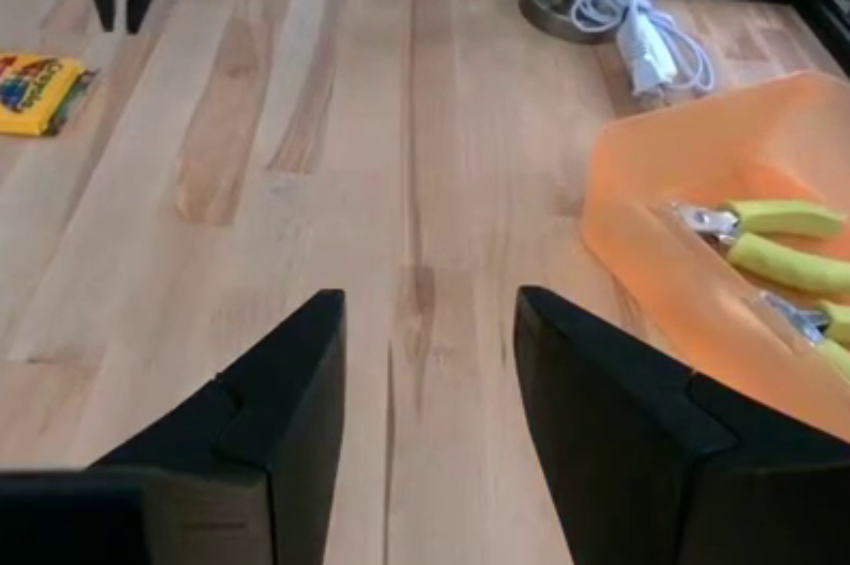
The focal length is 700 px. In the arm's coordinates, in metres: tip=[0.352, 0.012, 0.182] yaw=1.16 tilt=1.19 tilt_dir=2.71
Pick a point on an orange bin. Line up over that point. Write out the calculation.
Orange bin: at (793, 138)
Where the gripper would land: below the image
Gap right in the image ≈ 0.258 m
Gap up in the image ≈ 0.282 m
Image right, in the arm's axes = (cos(yaw), sin(yaw)) = (cos(1.16), sin(1.16)) = (0.399, 0.917)
Image up, in the arm's axes = (-sin(yaw), cos(yaw)) = (-0.917, 0.399)
Move = gap right × image right + gap up × image up = 0.258 × (0.399, 0.917) + 0.282 × (-0.917, 0.399) = (-0.156, 0.349) m
Goal = tip + move = (0.352, 0.012) + (-0.156, 0.349) = (0.196, 0.361) m
Distance to move = √((-0.156)² + 0.349²) = 0.382 m
Lined up before the move (within 0.02 m)? 0.382 ≥ 0.02, so no
